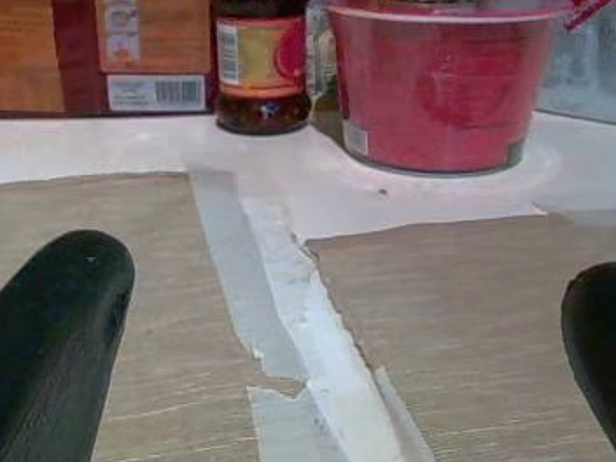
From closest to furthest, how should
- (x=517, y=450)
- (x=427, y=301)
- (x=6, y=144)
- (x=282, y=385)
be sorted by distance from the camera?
1. (x=517, y=450)
2. (x=282, y=385)
3. (x=427, y=301)
4. (x=6, y=144)

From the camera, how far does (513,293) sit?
0.260m

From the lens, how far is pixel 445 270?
27.7 cm

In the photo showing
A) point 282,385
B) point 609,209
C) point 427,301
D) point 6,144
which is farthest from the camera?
point 6,144

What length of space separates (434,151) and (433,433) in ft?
0.658

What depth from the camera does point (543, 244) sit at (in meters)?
0.297

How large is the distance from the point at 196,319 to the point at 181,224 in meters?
0.079

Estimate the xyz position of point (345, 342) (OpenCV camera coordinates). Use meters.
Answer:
(0.012, 0.037, 0.233)

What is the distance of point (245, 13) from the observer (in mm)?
411

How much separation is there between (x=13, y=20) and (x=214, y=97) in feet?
0.441

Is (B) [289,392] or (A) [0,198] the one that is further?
(A) [0,198]

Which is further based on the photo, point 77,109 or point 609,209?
point 77,109

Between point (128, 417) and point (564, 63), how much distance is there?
1.230ft

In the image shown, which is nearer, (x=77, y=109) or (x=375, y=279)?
(x=375, y=279)

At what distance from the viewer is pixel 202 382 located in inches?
8.38

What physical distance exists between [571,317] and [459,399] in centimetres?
11.2

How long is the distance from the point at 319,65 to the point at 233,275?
223 millimetres

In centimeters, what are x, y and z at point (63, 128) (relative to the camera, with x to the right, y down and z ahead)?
(-15.9, -6.6, 45.5)

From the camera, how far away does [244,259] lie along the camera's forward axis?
0.938 feet

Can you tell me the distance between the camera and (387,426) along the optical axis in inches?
7.72

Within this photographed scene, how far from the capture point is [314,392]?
0.209 metres

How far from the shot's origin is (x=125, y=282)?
9.6 cm

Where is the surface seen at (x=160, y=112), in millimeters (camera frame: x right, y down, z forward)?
(-101, -80, 476)
